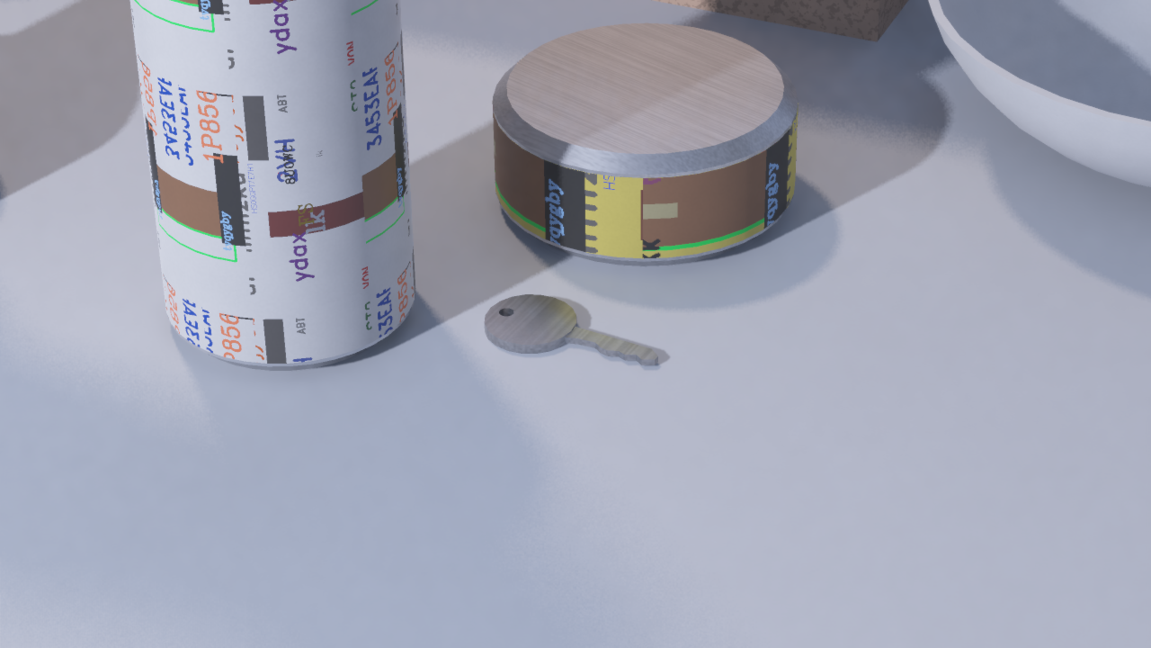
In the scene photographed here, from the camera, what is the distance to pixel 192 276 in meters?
0.660

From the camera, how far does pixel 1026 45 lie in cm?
79.2

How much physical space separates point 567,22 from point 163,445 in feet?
0.820

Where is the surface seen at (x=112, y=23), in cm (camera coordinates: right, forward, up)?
(-14.9, 83.9, 9.6)

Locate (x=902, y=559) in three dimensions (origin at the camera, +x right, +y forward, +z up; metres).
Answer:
(0.076, 0.604, -0.054)

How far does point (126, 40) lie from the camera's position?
2.721ft

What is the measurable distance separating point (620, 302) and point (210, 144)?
12.5 centimetres

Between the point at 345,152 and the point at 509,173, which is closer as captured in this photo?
the point at 345,152

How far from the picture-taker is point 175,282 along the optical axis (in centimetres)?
66.8

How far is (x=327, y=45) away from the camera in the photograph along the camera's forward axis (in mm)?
622

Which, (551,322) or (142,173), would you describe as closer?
(551,322)

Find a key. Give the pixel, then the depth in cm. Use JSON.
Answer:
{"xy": [551, 329], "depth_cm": 68.1}

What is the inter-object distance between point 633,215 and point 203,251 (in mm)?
118

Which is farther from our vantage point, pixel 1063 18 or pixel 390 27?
pixel 1063 18

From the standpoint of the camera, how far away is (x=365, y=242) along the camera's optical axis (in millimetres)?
657

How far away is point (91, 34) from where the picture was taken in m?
0.833

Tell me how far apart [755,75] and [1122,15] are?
5.81 inches

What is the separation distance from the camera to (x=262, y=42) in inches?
24.24
